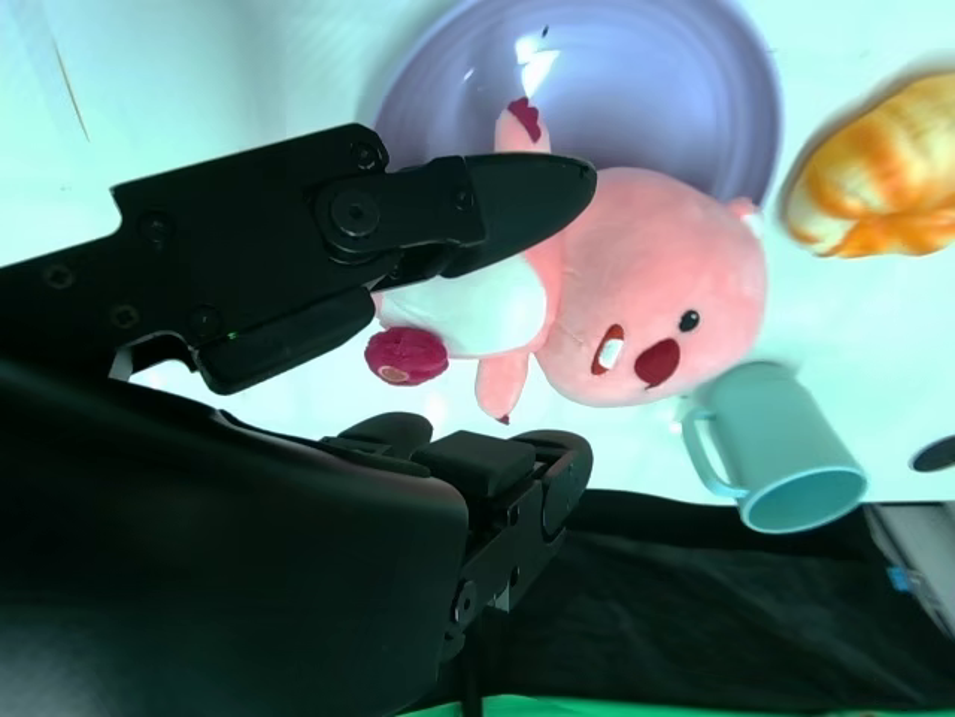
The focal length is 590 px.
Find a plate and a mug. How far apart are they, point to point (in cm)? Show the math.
Plate: at (657, 90), depth ≈ 26.4 cm
Mug: at (784, 447), depth ≈ 35.3 cm
Gap across the image ≈ 20.2 cm
Depth gap = 35.3 - 26.4 = 8.9 cm
Distance = sqrt(gap across the image^2 + depth gap^2) = sqrt(20.2^2 + 8.9^2) = 22.1 cm
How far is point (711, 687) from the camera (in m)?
0.703
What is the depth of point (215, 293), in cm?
7.4
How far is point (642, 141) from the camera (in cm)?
28.2
